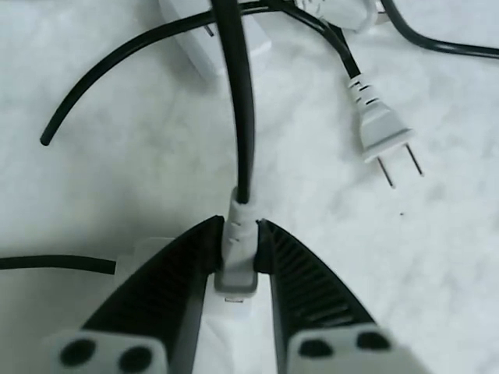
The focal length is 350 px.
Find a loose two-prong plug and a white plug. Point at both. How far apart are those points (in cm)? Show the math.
Loose two-prong plug: pixel (381, 128), depth ≈ 13.9 cm
White plug: pixel (237, 252), depth ≈ 12.3 cm
Difference across the image ≈ 7.2 cm
Depth difference = 13.9 - 12.3 = 1.6 cm
Total distance = √(difference across the image² + depth difference²) = √(7.2² + 1.6²) = 7.4 cm
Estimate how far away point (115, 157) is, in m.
0.14
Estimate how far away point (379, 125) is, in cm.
13.9
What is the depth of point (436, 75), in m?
0.15
